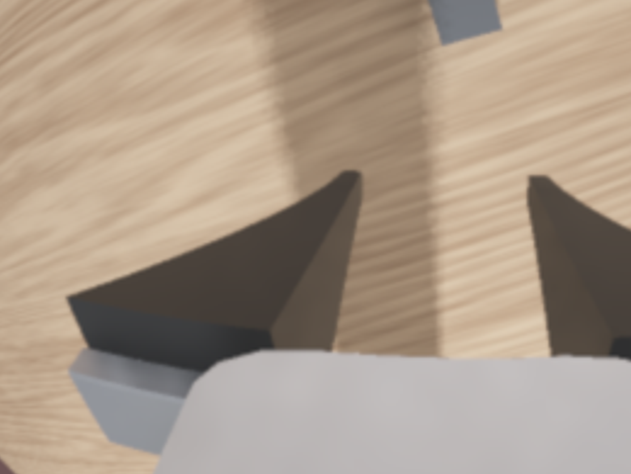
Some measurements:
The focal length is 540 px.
From the camera, how far is pixel [158, 100]? I need it in centimetres. Answer: The depth is 27.2 cm.
Pick the farther one: pixel [3, 438] or pixel [112, 117]. Answer: My answer is pixel [3, 438].
Pixel [552, 52] nearer to the lens than pixel [265, 198]? Write 1 for yes and 0 for no. Answer: 1
How distant is pixel [552, 52] from pixel [265, 198]? I need it in centimetres. Answer: They're about 16.4 cm apart.
